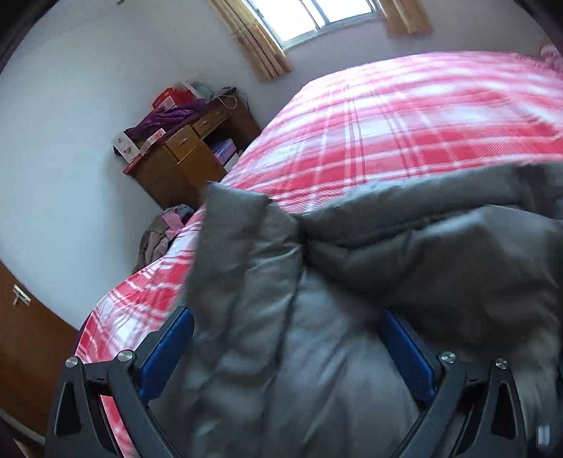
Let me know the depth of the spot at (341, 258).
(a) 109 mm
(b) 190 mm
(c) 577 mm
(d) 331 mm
(a)
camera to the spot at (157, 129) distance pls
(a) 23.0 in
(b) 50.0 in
(b)
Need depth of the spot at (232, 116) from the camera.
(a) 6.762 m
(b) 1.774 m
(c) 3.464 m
(b)
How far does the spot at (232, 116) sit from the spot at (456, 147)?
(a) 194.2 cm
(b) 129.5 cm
(a)
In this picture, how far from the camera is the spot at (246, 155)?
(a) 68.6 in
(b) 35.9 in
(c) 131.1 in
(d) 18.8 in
(d)
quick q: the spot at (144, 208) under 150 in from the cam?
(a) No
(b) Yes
(b)
